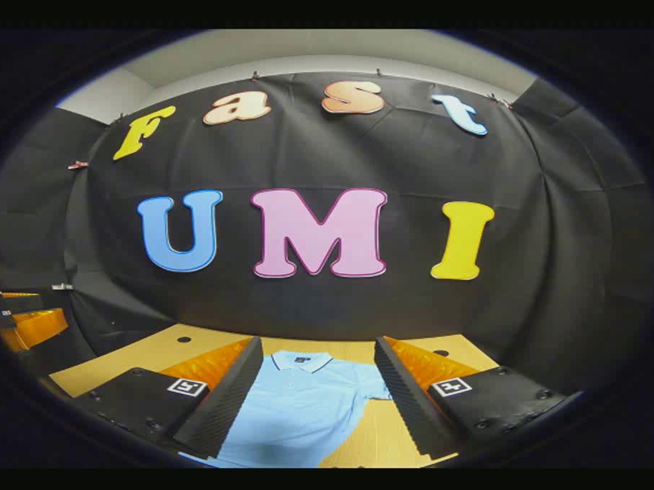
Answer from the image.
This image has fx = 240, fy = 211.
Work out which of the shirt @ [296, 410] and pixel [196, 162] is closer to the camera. the shirt @ [296, 410]
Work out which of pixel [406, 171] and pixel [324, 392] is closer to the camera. pixel [324, 392]
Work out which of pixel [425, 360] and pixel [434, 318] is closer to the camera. pixel [425, 360]
